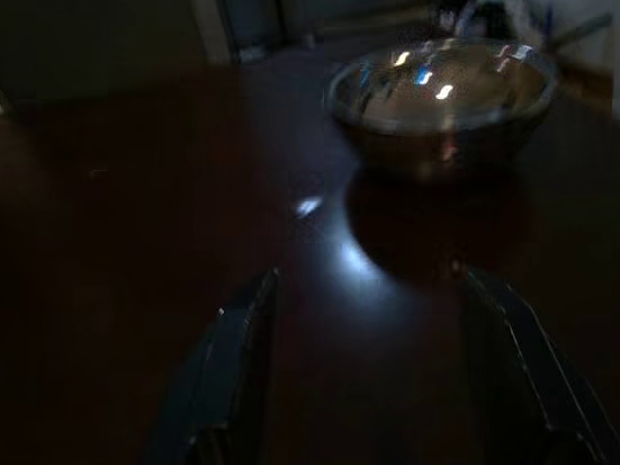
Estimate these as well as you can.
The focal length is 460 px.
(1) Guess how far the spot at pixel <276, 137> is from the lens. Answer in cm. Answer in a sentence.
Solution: In this image, the depth of the spot at pixel <276, 137> is roughly 43.8 centimetres.
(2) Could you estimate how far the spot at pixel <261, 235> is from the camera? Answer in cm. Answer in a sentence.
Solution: In this image, the depth of the spot at pixel <261, 235> is roughly 31.9 centimetres.
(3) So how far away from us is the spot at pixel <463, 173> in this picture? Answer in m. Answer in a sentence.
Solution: Along the camera's viewing axis, the spot at pixel <463, 173> is 0.320 metres out.
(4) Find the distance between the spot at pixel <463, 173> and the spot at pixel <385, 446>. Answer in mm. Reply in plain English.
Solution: Straight-line distance, the spot at pixel <463, 173> to the spot at pixel <385, 446>: 202 millimetres.
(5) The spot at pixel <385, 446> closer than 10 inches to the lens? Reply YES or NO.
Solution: YES.
